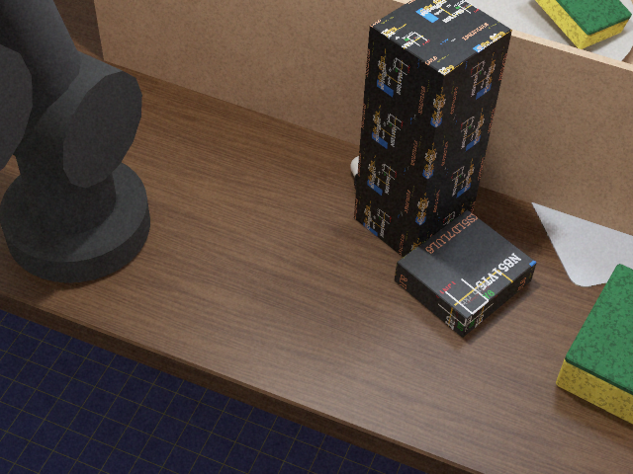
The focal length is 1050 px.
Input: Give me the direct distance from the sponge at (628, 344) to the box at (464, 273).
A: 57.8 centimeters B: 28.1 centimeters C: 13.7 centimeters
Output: C
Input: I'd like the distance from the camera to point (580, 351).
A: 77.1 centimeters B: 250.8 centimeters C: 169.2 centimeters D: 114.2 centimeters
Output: A
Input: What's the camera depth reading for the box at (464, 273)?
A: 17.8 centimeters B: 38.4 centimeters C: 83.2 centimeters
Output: C
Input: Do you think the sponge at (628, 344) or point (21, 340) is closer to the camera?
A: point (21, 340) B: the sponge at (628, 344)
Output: B
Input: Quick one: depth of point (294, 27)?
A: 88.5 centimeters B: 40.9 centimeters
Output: A
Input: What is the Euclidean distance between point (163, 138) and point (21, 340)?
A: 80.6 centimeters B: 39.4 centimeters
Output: A
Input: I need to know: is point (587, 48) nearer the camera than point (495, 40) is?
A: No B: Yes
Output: A
